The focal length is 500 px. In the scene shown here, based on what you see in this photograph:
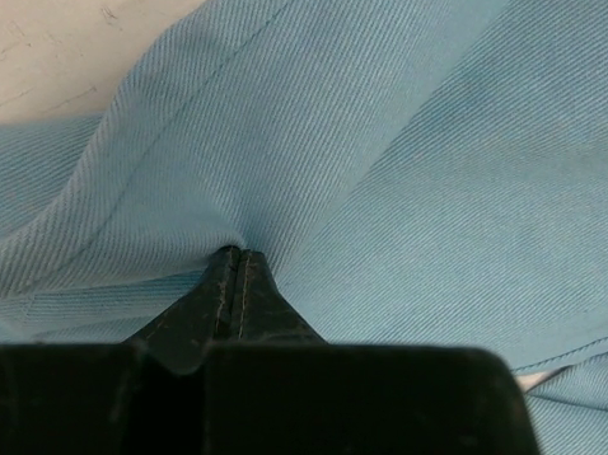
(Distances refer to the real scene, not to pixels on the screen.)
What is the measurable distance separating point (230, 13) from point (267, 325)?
3.29 inches

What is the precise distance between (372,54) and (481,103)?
0.154ft

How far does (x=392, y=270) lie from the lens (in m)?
0.183

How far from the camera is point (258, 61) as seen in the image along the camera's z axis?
13.1cm

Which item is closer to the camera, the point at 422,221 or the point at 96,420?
the point at 96,420

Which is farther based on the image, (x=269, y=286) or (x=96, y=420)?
(x=269, y=286)

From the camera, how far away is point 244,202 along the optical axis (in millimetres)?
145

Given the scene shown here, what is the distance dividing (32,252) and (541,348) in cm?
18.9

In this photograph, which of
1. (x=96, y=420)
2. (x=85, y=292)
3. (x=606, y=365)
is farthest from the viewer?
(x=606, y=365)

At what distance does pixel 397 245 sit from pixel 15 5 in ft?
0.507

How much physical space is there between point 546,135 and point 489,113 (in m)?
0.021

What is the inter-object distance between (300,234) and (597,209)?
0.356 ft

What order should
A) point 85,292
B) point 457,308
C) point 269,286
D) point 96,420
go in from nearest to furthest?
point 96,420, point 269,286, point 85,292, point 457,308

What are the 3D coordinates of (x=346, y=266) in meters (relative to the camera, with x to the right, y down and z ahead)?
(0.015, 0.013, 0.177)

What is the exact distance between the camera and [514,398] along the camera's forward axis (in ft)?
0.115

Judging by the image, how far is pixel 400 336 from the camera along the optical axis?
193 mm

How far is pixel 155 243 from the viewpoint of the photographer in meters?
0.143

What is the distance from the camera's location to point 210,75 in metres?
0.132

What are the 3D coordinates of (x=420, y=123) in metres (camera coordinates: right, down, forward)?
(0.037, -0.033, 0.162)

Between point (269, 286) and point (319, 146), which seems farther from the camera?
point (319, 146)

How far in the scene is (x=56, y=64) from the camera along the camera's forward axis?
165mm

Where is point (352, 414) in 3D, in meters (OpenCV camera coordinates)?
(0.003, 0.012, 0.033)

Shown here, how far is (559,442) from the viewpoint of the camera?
0.227 m
